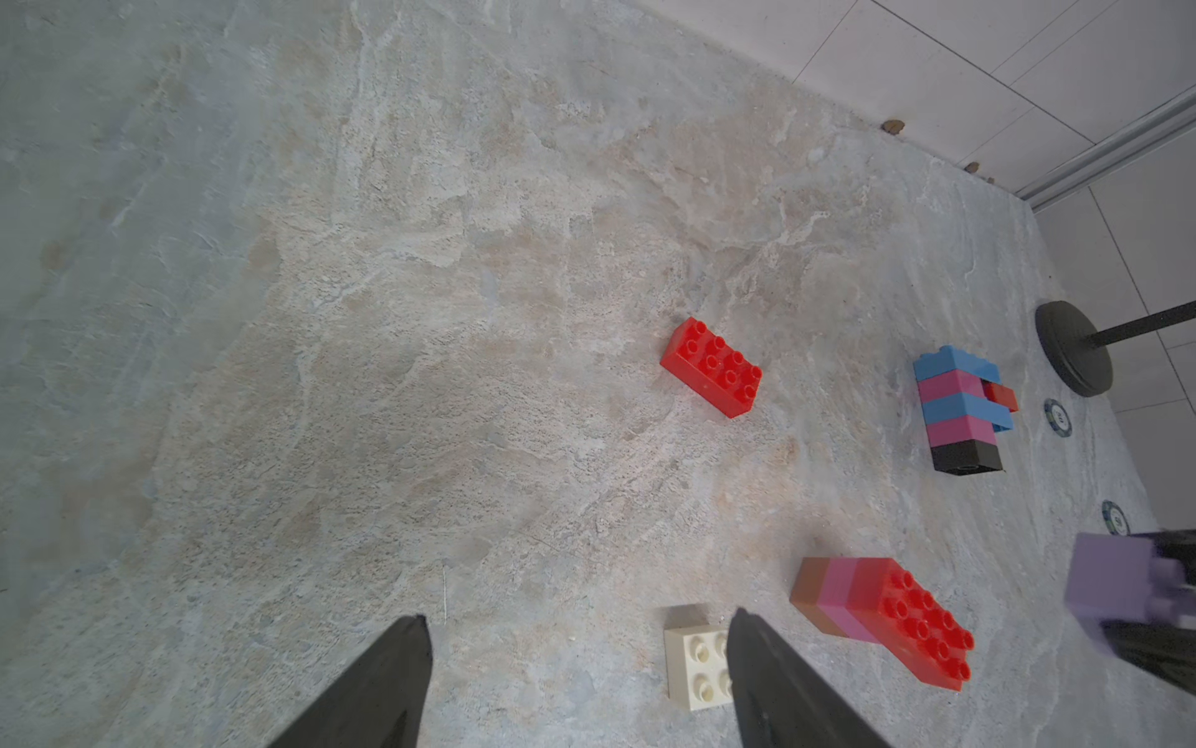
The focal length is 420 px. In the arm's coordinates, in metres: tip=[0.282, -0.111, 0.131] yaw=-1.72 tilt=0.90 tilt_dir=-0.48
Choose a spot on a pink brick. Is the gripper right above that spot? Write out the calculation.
Pink brick: at (957, 429)
Where the gripper would land: (488, 596)
Gap right in the image ≈ 0.359 m
Gap up in the image ≈ 0.103 m
Image right, in the arm's axes = (cos(yaw), sin(yaw)) = (cos(-1.72), sin(-1.72)) = (-0.149, -0.989)
Image up, in the arm's axes = (-sin(yaw), cos(yaw)) = (0.989, -0.149)
Move = gap right × image right + gap up × image up = 0.359 × (-0.149, -0.989) + 0.103 × (0.989, -0.149) = (0.048, -0.370) m
Target = tip + move = (0.282, -0.111) + (0.048, -0.370) = (0.330, -0.481) m
Distance to move = √(0.048² + (-0.370)²) = 0.373 m
Lined up (within 0.02 m)? 0.373 ≥ 0.02, so no
